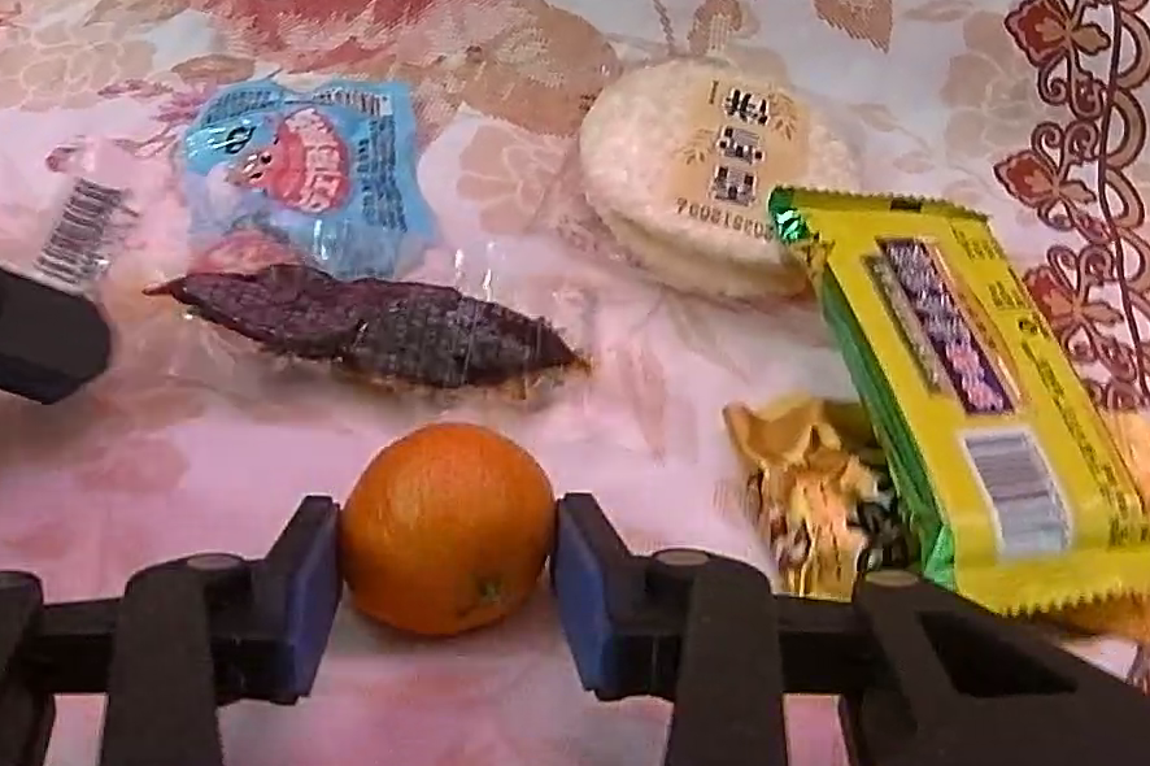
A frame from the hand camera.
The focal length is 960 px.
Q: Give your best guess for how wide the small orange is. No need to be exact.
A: 29 mm
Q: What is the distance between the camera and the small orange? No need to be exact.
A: 125 mm
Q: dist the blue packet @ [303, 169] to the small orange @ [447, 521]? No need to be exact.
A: 132 mm
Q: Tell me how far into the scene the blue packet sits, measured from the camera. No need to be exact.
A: 237 mm
